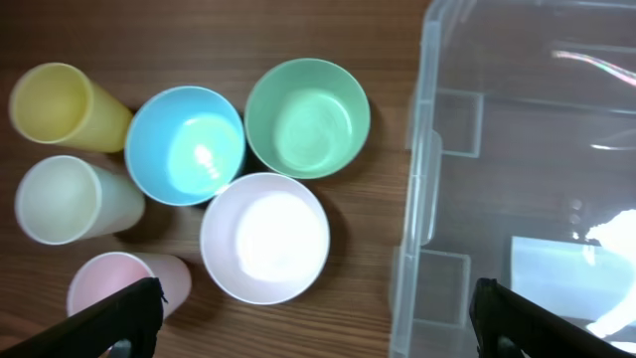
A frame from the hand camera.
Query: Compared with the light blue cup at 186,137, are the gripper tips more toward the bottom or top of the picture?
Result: Bottom.
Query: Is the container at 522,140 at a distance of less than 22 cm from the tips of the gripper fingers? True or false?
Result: False.
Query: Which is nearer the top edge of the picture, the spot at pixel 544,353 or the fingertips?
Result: The fingertips.
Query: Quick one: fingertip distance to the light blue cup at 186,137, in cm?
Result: About 31.3 cm.
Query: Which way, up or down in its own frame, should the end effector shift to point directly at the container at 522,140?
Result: Down.
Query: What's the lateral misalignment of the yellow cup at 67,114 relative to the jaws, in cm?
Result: 26.1 cm left.
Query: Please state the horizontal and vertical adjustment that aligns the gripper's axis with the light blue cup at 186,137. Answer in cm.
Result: 14.8 cm left, then 4.4 cm down.
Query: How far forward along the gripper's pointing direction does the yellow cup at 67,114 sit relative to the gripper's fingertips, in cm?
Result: About 25.6 cm.
